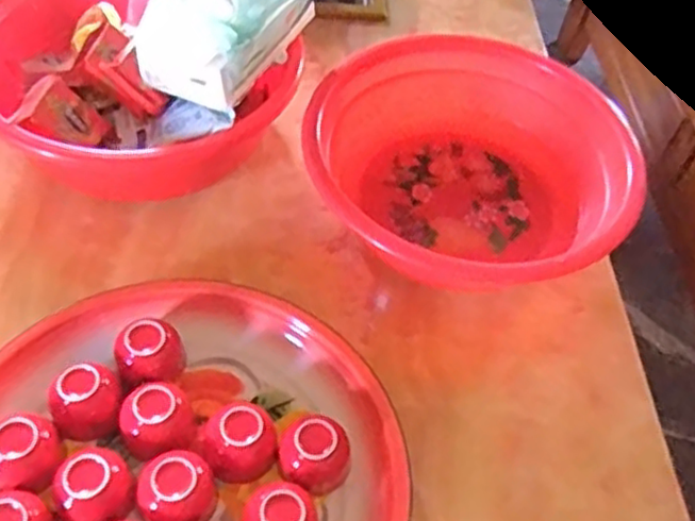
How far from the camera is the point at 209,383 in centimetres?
59.8

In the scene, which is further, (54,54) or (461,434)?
(54,54)

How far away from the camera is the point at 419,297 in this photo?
2.196 feet

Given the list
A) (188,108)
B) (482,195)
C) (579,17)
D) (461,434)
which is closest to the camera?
(461,434)

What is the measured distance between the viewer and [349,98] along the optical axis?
0.73 meters

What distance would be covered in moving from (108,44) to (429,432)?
0.45 meters

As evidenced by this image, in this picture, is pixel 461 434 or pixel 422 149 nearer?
pixel 461 434

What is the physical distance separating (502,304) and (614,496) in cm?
18.6

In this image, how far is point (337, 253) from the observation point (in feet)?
2.26

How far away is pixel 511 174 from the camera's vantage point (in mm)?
764

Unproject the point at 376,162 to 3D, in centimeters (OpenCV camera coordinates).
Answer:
(2.9, -10.1, 75.5)

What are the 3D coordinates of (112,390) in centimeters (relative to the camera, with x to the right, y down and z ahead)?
(-18.0, 10.0, 56.3)

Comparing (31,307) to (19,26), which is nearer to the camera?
(31,307)

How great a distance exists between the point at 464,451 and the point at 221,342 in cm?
21.7

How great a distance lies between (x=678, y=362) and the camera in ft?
4.43

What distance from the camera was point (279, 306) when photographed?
0.62m

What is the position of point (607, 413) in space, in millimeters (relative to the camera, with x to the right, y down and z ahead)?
(218, 128, 619)

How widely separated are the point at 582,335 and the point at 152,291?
38.1 cm

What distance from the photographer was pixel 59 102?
642mm

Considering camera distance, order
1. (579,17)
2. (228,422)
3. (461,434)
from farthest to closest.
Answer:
(579,17)
(461,434)
(228,422)

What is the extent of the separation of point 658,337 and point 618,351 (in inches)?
31.30

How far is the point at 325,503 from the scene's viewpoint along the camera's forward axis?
0.55 meters

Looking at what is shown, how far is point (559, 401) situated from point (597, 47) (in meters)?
1.39
